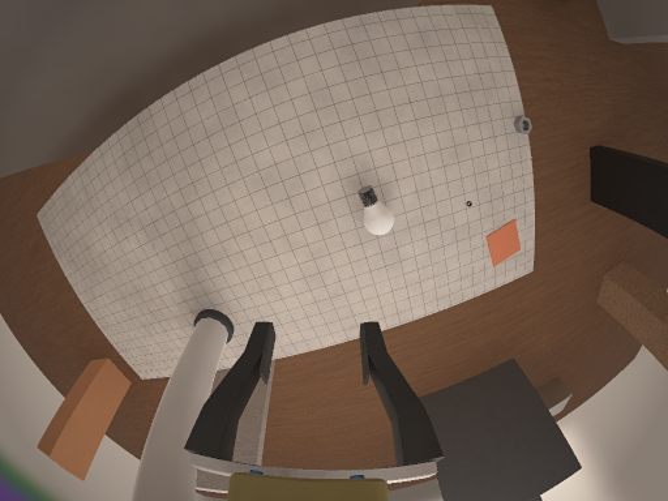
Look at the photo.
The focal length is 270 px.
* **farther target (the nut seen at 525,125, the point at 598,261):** The point at 598,261
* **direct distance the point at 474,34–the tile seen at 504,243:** 0.41 m
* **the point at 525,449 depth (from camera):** 0.96 m
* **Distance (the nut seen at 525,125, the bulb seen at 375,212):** 0.35 m
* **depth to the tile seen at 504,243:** 0.47 m
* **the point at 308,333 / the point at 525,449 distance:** 1.61 m
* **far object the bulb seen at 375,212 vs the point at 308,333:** The point at 308,333
